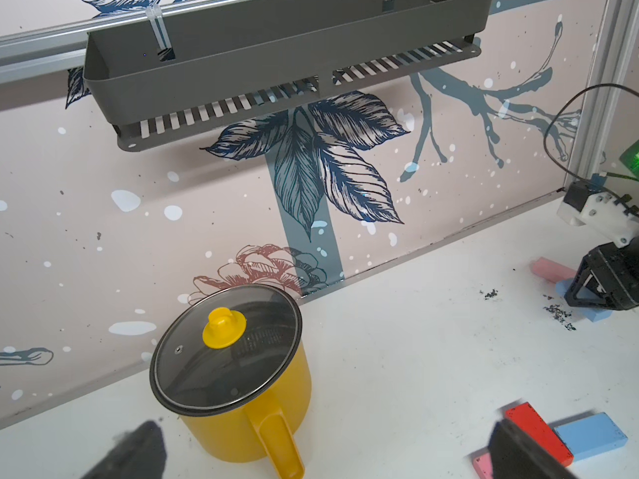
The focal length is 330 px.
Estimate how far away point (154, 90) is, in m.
0.275
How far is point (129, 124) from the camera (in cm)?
30.6
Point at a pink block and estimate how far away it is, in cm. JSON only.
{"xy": [479, 467], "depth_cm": 33.7}
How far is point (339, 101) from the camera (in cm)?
50.7
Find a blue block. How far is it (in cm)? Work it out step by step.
Pixel: (591, 436)
Opposite edges: (565, 444), (618, 427)
Span in pixels = √((618 − 565)² + (444 − 427)²) = 56 px
Actual span ≈ 5.9 cm
Distance from the camera = focal length × actual span ÷ span in pixels = 330 × 5.9 ÷ 56 = 34.8 cm
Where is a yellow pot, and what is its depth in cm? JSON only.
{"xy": [229, 374], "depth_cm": 33.8}
